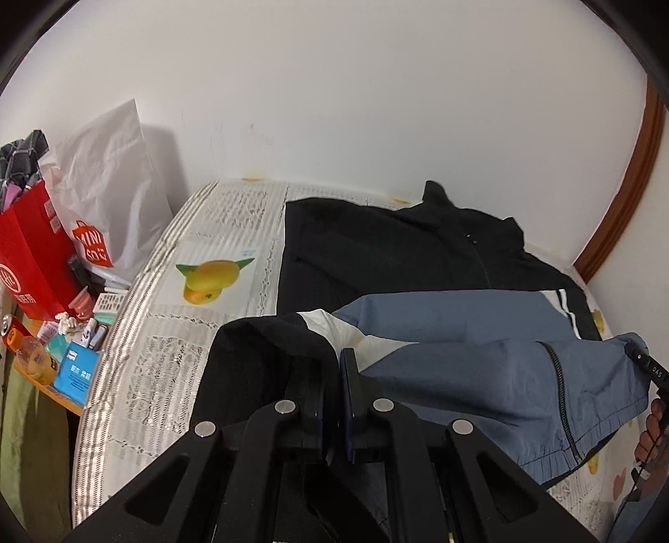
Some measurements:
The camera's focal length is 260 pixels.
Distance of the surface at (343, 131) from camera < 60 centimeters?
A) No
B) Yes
B) Yes
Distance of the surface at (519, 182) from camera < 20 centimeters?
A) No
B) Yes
A) No
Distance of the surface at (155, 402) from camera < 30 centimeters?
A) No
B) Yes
B) Yes
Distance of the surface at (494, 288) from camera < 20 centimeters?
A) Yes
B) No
B) No
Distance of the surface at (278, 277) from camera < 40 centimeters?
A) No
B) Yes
B) Yes
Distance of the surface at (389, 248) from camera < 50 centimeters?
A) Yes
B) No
A) Yes
